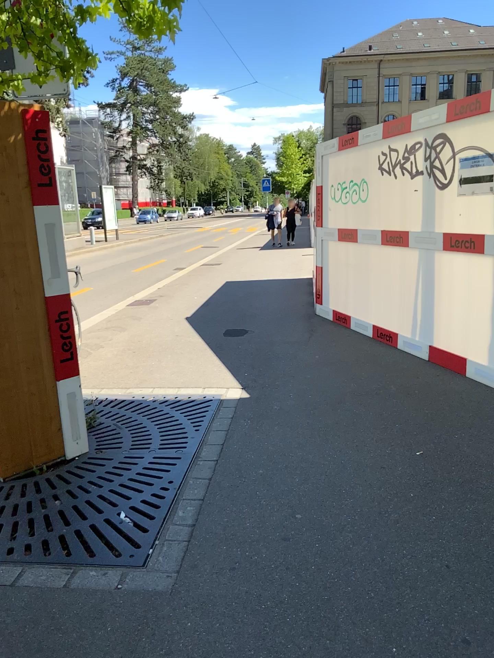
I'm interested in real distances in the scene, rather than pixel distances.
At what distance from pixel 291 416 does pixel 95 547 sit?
171 cm

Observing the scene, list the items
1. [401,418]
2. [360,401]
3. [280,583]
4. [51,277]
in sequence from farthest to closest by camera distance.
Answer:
[360,401] > [401,418] > [51,277] > [280,583]

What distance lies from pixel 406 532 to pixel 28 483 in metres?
2.01

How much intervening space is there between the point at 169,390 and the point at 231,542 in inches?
84.7

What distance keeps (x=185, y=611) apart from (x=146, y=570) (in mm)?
309

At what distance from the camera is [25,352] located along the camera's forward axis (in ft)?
10.00

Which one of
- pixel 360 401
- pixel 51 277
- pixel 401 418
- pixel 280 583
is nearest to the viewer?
pixel 280 583

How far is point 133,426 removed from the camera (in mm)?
3793

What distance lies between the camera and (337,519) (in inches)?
98.6

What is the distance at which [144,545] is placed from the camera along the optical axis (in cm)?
239

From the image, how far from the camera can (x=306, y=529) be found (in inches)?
95.9

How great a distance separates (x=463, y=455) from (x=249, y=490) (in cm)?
123

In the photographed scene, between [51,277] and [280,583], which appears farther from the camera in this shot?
[51,277]

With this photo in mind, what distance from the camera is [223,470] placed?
10.0 feet

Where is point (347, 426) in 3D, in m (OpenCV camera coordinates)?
(0.64, 0.64, 3.54)

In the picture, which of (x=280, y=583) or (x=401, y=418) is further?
(x=401, y=418)

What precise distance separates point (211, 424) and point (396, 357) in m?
2.03

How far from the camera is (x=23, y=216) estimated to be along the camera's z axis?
2.92 metres

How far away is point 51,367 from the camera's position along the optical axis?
3.20 metres

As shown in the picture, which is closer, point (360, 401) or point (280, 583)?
point (280, 583)

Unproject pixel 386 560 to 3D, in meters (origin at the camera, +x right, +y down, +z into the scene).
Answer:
(0.55, 0.94, 2.20)

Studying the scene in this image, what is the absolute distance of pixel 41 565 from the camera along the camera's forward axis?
2307 mm

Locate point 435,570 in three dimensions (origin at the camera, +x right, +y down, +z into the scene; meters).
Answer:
(0.73, 0.95, 2.13)
